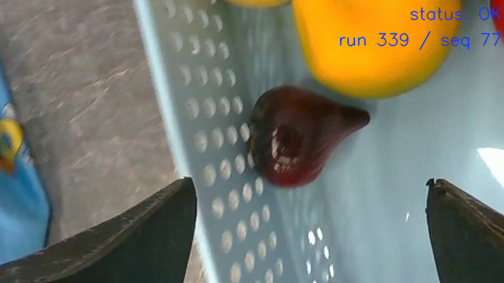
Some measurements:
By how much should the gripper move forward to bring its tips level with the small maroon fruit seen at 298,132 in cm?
5.5 cm
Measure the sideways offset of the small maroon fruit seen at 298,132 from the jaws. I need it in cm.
0.6 cm to the left
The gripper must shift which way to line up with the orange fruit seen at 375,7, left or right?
right
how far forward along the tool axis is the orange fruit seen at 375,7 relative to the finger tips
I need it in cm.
7.6 cm
